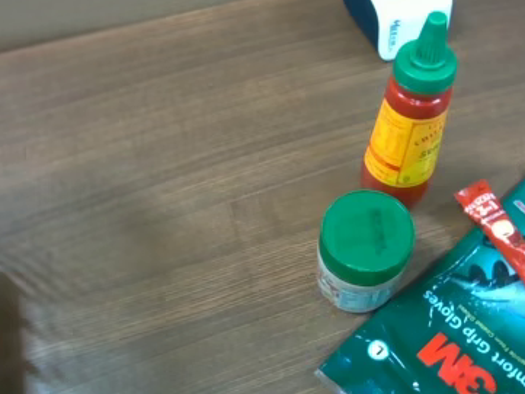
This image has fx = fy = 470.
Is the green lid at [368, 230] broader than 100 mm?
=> no
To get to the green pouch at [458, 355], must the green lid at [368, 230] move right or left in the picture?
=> right
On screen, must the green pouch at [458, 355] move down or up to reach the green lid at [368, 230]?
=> up
